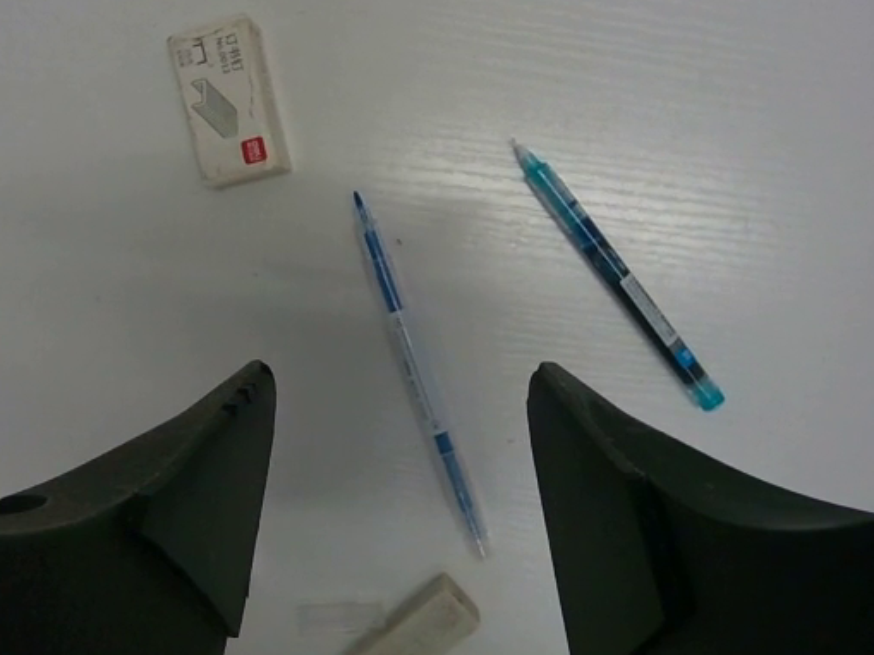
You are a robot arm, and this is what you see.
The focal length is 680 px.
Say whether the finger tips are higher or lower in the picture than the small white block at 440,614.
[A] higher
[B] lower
[A]
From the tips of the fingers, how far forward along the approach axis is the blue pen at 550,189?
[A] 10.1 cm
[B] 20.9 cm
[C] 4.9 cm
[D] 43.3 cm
[A]
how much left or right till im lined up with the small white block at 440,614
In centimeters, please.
Right: 1.4 cm
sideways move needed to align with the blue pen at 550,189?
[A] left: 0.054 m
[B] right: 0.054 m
[B]
